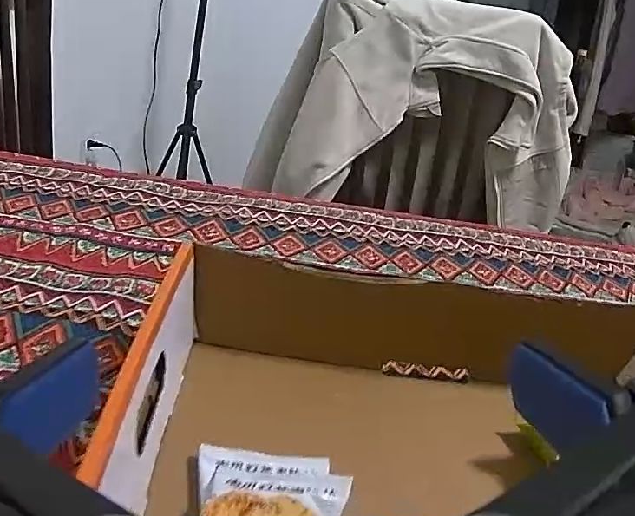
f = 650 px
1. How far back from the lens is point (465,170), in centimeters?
Around 125.3 cm.
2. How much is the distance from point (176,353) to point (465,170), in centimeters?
Somewhere around 99.3 cm.
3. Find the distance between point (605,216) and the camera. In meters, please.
Depth: 3.183 m.
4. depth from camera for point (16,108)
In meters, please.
Somewhere near 1.002 m.
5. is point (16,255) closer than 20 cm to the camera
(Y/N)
N
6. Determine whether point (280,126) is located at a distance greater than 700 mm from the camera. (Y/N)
Y
